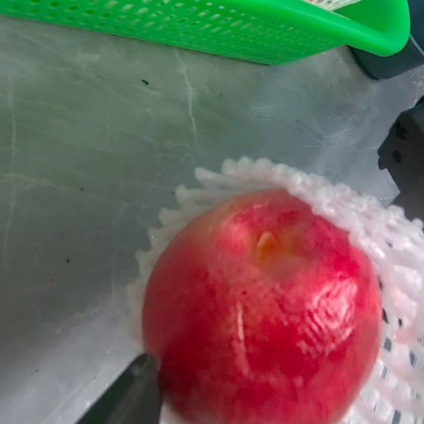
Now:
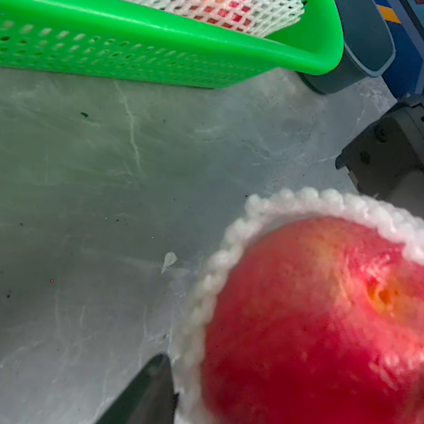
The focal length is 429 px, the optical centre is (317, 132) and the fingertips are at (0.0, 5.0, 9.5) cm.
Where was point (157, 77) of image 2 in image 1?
[217, 48]
